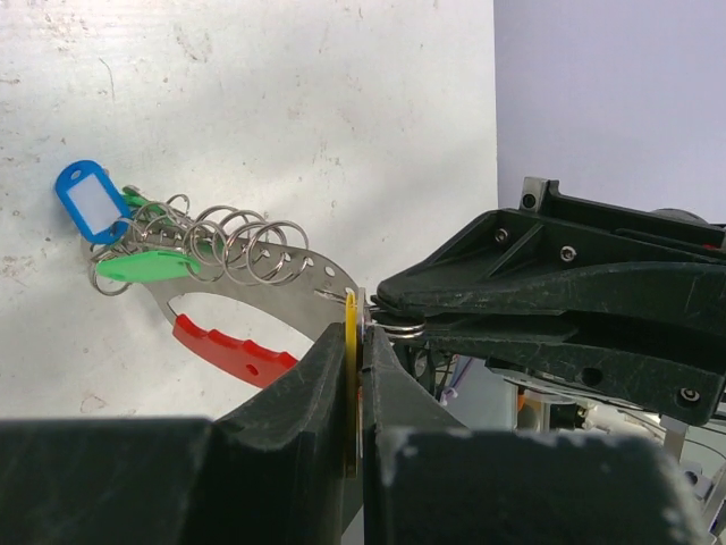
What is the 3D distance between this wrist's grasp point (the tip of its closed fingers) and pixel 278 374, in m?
0.066

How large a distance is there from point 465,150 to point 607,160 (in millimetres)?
254

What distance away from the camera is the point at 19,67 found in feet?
0.675

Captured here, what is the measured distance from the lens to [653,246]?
172 millimetres

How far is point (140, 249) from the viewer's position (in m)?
0.212

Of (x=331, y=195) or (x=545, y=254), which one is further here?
(x=331, y=195)

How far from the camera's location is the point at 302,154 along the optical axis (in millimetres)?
361

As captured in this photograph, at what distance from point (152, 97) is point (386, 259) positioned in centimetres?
27.6

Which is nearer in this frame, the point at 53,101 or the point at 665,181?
the point at 53,101

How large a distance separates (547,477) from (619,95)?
0.776 meters

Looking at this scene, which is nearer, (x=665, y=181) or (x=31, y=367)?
(x=31, y=367)

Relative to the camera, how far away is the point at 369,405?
86mm

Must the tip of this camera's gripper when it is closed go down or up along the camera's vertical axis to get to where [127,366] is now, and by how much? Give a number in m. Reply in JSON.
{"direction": "down", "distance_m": 0.031}

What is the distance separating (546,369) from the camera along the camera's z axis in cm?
17.7

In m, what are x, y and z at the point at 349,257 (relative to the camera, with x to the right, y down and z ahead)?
(-0.011, -0.013, 0.430)

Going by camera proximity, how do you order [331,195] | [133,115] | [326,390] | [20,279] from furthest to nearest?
1. [331,195]
2. [133,115]
3. [20,279]
4. [326,390]

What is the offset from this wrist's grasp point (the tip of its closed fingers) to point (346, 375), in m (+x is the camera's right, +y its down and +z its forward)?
(-0.002, 0.006, -0.033)

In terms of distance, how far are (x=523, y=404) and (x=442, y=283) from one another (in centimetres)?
110.2

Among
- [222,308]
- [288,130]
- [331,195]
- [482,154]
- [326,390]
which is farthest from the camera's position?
[482,154]

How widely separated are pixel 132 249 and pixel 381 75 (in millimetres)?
299

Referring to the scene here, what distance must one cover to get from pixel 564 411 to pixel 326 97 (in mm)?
1425

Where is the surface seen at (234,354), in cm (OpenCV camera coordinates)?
(-5.5, 3.6, 21.3)

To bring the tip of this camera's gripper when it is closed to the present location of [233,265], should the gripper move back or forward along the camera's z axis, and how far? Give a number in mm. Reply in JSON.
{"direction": "forward", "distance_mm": 45}

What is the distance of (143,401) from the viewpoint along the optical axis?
27.4 cm

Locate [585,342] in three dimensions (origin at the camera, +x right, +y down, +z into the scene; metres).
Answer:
(0.081, 0.025, 0.175)

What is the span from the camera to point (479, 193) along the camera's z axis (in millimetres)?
682

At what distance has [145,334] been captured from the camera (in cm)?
27.1
